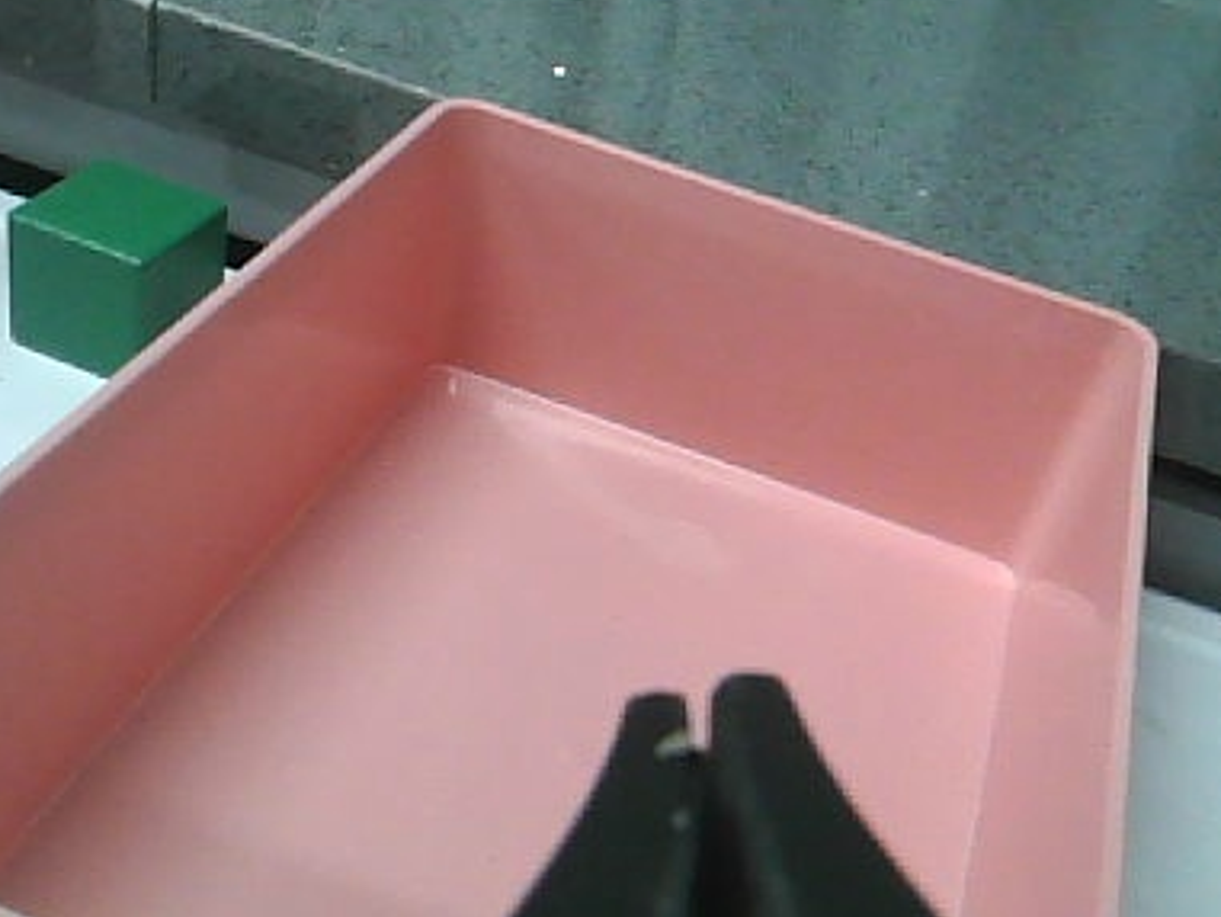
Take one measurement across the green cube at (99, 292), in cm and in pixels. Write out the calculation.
True size: about 6.7 cm
Opposite edges: (75, 365), (140, 170)
Apparent size = sqrt((140 - 75)^2 + (365 - 170)^2) = 206 px
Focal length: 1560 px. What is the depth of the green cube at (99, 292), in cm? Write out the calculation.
Distance = focal length * true size / apparent size = 1560 * 6.7 / 206 = 50.7 cm
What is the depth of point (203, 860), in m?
0.36
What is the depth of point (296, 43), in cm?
52.1
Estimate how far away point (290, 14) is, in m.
0.54
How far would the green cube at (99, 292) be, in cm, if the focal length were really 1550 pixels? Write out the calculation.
Distance = focal length * true size / apparent size = 1550 * 6.7 / 206 = 50.4 cm
